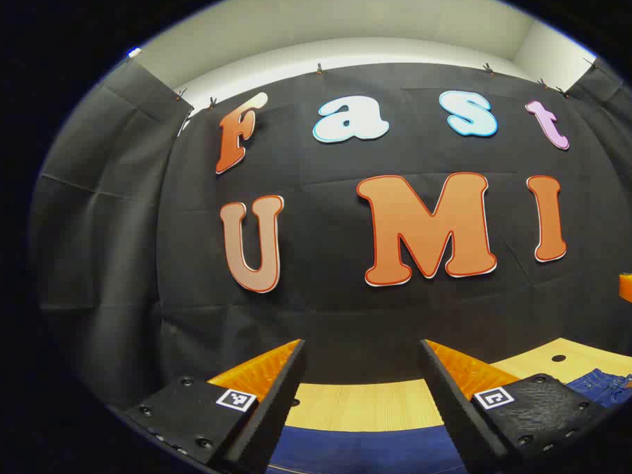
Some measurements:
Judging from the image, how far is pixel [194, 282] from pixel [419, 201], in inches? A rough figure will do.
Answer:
33 in
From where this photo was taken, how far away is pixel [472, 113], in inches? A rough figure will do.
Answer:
21 in
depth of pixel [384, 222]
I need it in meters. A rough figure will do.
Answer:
0.60 m
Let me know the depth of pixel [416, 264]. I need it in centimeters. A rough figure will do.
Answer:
58 cm
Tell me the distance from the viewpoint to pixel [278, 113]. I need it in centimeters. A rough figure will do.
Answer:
75 cm
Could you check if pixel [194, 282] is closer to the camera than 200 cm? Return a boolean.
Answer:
True
